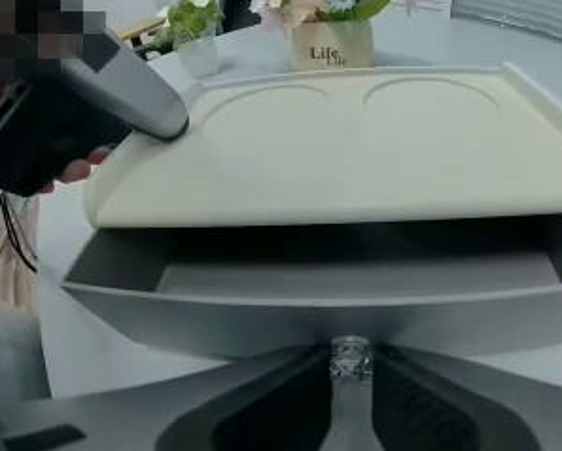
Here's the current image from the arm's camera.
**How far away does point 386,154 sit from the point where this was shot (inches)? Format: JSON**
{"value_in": 4.5}

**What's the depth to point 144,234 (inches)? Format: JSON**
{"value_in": 6.4}

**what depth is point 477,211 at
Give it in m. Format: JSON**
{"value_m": 0.085}

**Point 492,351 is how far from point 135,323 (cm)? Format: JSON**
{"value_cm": 17.6}

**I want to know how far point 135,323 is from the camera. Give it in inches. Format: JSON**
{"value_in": 5.5}

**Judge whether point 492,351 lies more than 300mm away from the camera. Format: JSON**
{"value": false}

